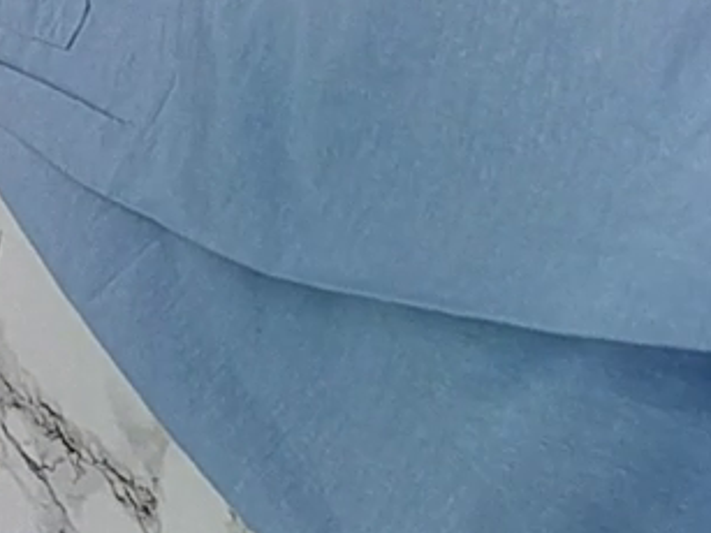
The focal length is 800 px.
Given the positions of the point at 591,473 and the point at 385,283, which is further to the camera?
the point at 385,283

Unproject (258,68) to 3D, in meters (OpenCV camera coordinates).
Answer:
(-0.028, -0.056, 0.223)

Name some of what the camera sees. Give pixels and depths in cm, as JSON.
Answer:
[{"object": "shirt", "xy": [614, 68], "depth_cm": 17.2}]

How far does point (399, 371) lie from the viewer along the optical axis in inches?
7.57

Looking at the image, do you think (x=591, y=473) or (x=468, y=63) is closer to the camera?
(x=591, y=473)

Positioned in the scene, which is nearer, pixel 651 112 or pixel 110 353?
pixel 651 112

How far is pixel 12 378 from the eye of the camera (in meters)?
0.28

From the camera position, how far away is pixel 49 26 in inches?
11.13

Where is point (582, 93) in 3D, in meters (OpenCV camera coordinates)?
(0.052, -0.040, 0.175)

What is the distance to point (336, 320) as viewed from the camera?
0.666 ft

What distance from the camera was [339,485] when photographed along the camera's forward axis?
20.2cm

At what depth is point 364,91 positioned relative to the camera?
0.20m

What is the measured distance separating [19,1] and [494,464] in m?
0.26

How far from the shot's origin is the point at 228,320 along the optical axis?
0.22m

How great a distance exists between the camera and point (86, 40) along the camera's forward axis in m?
0.27

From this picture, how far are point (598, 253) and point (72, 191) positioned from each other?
180mm

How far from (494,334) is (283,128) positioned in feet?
0.27

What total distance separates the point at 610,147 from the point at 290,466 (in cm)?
11.6
